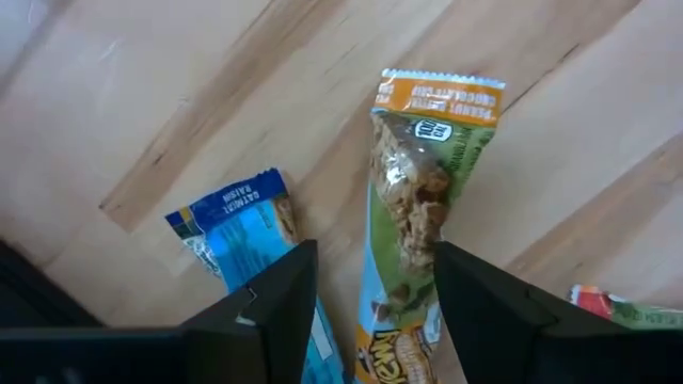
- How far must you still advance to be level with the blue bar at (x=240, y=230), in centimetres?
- Roughly 1.2 centimetres ahead of the tips.
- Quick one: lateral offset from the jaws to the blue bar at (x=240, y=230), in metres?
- My estimate is 0.046 metres left.
